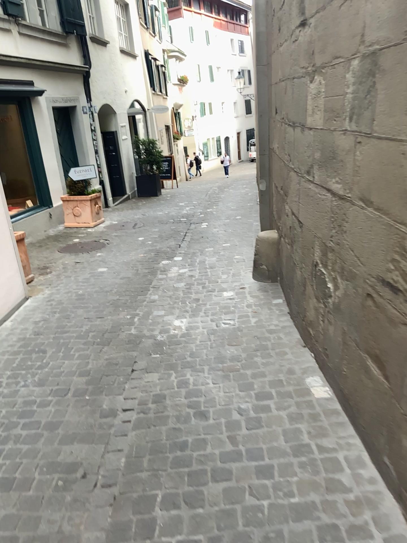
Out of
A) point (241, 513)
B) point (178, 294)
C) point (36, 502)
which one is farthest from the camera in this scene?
point (178, 294)

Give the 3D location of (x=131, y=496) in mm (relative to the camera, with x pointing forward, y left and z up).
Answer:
(1959, 309, -1002)

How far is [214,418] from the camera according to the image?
94.7 inches

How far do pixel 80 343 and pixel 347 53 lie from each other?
258cm

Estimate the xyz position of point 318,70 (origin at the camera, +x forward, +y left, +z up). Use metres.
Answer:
(2.43, -0.62, 1.05)

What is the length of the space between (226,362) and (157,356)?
511 millimetres

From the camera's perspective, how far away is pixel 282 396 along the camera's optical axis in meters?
2.51

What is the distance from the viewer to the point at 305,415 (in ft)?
7.60

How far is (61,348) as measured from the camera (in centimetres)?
333

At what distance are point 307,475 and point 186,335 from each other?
1608 mm

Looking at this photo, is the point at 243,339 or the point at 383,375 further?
the point at 243,339

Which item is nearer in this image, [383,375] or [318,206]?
[383,375]

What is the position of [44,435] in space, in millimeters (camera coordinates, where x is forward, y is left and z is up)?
(2400, 841, -900)

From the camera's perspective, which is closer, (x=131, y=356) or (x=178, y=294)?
(x=131, y=356)

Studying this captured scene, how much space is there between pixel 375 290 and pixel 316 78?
1292mm

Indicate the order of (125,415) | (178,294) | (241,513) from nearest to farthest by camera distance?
(241,513)
(125,415)
(178,294)

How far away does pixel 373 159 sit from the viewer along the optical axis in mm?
1779

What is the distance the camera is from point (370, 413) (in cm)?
189

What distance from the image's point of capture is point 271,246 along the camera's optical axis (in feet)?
14.3

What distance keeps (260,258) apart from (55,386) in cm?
235

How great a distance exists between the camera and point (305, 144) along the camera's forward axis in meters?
2.78

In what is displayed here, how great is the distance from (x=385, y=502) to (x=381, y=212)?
44.3 inches

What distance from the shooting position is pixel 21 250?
4.43m
